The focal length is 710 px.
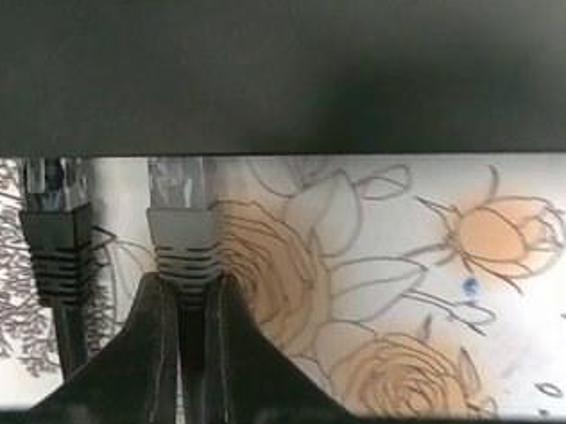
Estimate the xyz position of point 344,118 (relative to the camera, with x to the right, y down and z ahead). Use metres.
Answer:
(0.009, -0.015, 0.112)

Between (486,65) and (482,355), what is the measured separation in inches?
2.50

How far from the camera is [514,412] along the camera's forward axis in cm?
14.5

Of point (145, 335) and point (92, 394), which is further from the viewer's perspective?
point (145, 335)

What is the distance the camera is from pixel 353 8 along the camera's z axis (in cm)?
10.6

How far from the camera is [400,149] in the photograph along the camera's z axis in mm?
114

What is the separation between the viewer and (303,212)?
14.5 centimetres

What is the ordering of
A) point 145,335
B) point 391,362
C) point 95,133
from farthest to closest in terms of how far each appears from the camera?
point 391,362
point 95,133
point 145,335

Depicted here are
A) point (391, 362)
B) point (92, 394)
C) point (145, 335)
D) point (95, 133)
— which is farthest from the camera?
point (391, 362)

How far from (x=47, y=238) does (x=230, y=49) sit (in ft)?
0.20

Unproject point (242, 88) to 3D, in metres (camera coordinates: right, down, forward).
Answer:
(-0.007, -0.020, 0.114)

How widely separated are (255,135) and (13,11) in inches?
1.95

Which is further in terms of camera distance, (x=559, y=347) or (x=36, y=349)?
(x=36, y=349)

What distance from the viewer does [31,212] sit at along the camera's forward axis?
0.14 metres

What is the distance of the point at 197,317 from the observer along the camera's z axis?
0.13m

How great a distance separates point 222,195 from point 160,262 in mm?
20

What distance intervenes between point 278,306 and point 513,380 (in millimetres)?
48

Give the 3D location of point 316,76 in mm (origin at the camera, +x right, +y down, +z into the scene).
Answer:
(5, -21, 111)

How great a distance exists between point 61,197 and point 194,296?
0.04 metres

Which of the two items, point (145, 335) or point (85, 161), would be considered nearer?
point (145, 335)

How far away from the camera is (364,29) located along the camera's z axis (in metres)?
0.11

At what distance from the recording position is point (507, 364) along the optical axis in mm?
143

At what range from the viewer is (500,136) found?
109mm
